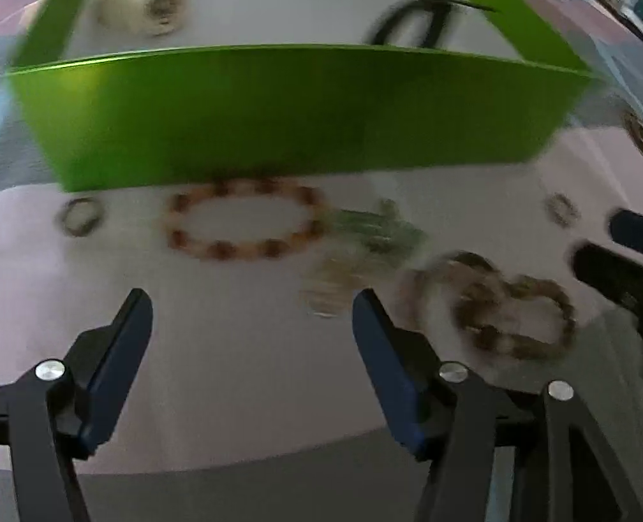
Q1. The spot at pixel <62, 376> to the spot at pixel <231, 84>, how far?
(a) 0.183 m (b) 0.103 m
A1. (b)

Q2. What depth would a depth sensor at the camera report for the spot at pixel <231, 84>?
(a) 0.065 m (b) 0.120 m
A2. (b)

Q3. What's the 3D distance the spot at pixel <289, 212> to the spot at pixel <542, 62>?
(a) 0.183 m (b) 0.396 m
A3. (a)

